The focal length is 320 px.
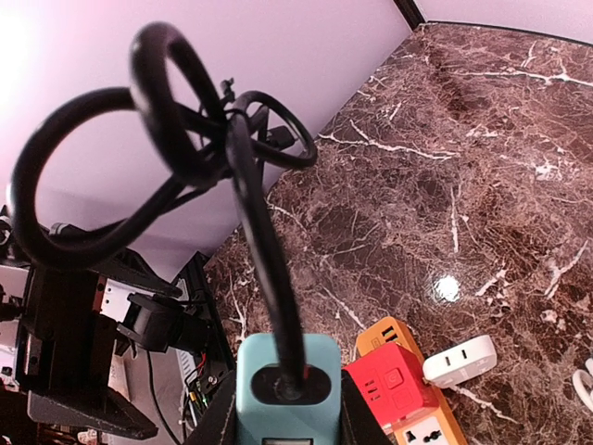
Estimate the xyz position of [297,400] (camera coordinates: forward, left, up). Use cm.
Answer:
(6.7, -0.2, -4.1)

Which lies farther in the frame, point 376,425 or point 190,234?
point 190,234

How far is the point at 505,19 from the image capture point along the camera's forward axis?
387 millimetres

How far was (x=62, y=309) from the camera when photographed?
15.5 cm

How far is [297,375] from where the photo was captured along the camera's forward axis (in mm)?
64

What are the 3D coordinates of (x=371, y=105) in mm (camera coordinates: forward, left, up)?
(525, -148, 209)

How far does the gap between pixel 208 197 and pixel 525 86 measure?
58.5cm

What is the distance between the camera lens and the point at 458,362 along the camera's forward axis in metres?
0.185

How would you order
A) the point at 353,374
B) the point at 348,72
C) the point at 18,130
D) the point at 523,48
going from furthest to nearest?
the point at 348,72
the point at 18,130
the point at 523,48
the point at 353,374

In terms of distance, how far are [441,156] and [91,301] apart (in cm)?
41.0

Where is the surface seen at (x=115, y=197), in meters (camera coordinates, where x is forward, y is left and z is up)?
(0.547, 0.330, 0.049)

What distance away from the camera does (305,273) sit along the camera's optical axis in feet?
1.450

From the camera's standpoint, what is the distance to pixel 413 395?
188 mm

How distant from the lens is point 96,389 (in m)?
0.167

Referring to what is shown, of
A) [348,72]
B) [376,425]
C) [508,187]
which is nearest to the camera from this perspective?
[376,425]

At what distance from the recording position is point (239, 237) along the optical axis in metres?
0.594

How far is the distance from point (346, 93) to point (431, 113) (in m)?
0.250

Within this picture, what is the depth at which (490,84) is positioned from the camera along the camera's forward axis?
365 mm

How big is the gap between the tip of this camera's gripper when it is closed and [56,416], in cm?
14.1

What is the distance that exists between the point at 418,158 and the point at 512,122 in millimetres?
141

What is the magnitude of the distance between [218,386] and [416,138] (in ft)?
1.549

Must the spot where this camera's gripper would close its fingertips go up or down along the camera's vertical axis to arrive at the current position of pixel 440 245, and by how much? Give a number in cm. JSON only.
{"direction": "up", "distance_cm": 2.8}

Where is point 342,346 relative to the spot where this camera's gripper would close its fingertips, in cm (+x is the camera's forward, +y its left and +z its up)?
(25.3, -6.3, -9.0)

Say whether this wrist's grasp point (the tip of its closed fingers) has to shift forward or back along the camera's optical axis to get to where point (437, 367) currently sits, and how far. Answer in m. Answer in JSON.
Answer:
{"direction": "forward", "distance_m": 0.099}

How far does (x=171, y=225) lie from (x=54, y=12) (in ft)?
1.548

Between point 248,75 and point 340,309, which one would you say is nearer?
point 340,309

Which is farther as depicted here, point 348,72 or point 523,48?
point 348,72
